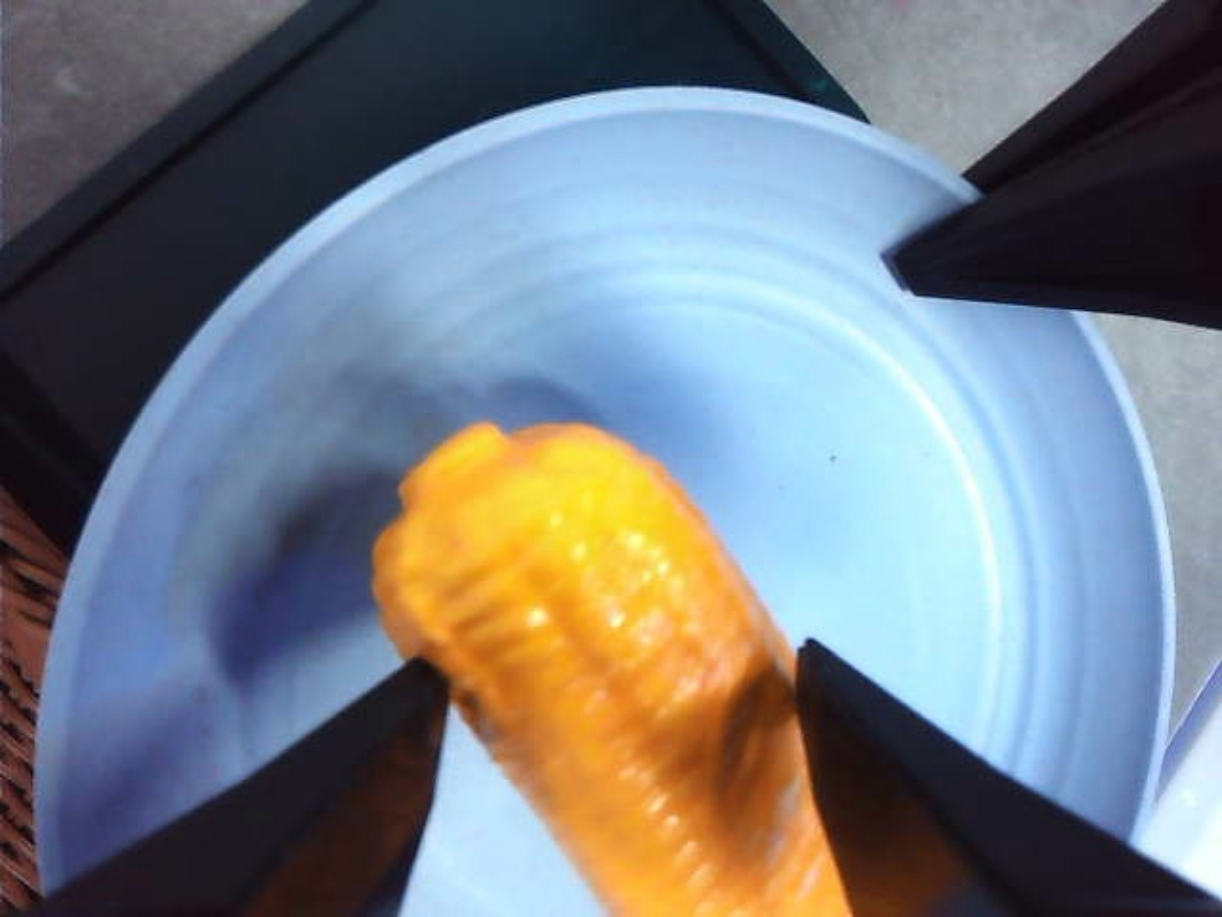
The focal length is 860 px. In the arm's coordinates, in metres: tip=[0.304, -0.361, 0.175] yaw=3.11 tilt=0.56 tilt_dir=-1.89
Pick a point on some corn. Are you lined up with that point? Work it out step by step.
Corn: at (594, 652)
Going straight down, the gripper lands at: (632, 667)
Gap right in the image ≈ -0.007 m
Gap up in the image ≈ 0.003 m
Image right, in the arm's axes = (cos(yaw), sin(yaw)) = (cos(3.11), sin(3.11)) = (-1.000, 0.032)
Image up, in the arm's axes = (-sin(yaw), cos(yaw)) = (-0.032, -1.000)
Move = gap right · image right + gap up · image up = -0.007 · (-1.000, 0.032) + 0.003 · (-0.032, -1.000) = (0.007, -0.003) m
Goal = tip + move = (0.304, -0.361) + (0.007, -0.003) = (0.311, -0.364) m
Distance to move = √(0.007² + (-0.003)²) = 0.008 m
Lined up (within 0.02 m)? 0.008 < 0.02, so yes
